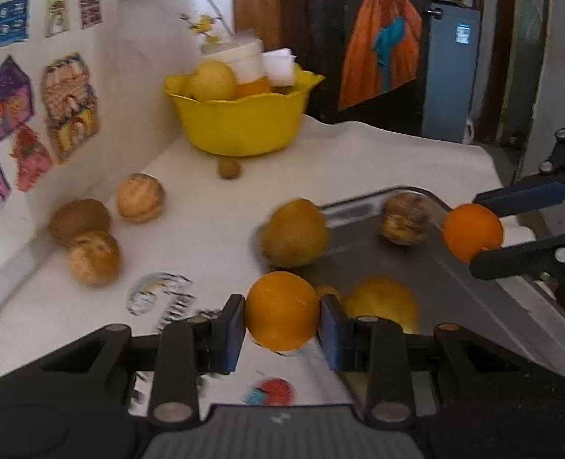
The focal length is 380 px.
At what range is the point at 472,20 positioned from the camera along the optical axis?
4.897 ft

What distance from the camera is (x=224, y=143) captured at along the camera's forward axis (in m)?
0.46

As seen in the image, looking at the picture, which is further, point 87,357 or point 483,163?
point 483,163

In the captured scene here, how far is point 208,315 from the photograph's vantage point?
27.9 centimetres

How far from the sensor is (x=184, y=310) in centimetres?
28.3

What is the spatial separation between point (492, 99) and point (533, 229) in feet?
3.90

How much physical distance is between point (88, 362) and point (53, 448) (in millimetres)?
40

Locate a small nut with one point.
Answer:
(229, 169)

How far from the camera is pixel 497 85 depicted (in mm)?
1954

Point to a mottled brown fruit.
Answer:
(405, 218)

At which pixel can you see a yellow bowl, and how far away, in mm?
(241, 118), 427 mm

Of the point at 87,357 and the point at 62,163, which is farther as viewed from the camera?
the point at 62,163

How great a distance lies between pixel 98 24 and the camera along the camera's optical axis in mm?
329

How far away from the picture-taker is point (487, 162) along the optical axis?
0.49 metres

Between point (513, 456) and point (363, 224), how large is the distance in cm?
33.1

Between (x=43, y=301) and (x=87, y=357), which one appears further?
(x=43, y=301)

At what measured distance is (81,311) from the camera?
27.5 cm

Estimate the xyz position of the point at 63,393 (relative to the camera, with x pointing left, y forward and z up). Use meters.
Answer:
(0.043, 0.058, -0.033)

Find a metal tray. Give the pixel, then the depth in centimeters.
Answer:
(469, 293), 28.4 centimeters

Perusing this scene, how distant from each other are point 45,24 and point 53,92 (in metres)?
0.07

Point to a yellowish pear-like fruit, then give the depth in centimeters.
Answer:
(296,233), 29.5 centimeters

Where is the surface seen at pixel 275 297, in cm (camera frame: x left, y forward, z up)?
(0.3, 14.7, -2.7)

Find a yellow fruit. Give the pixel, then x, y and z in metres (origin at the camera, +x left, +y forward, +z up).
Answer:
(384, 303), at (-0.063, 0.220, -0.046)
